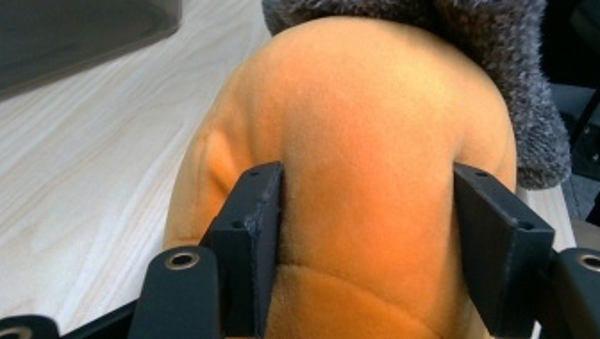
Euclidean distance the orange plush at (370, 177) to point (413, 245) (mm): 17
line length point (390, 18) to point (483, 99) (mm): 41
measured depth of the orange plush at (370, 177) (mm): 84
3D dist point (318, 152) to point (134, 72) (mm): 211
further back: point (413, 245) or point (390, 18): point (390, 18)
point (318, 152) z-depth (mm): 89
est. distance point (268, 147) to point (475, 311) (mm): 62
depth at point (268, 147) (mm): 97
